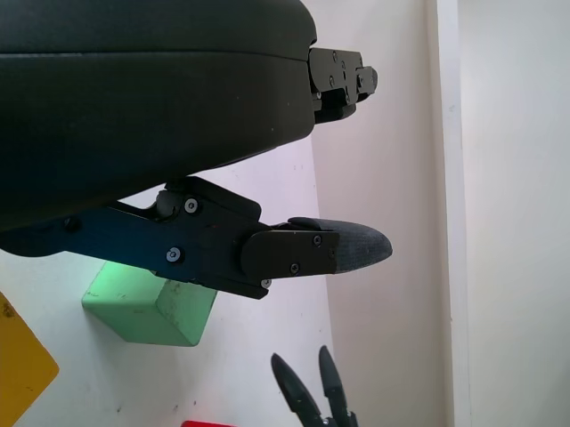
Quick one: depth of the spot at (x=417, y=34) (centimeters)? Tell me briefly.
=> The camera is separated from the spot at (x=417, y=34) by 50.6 cm.
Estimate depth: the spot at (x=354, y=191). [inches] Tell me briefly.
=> Relative to the camera, the spot at (x=354, y=191) sits at a depth of 22.8 in.
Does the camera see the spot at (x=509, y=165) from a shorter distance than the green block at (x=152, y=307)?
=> No
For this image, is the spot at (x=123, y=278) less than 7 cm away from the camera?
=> No
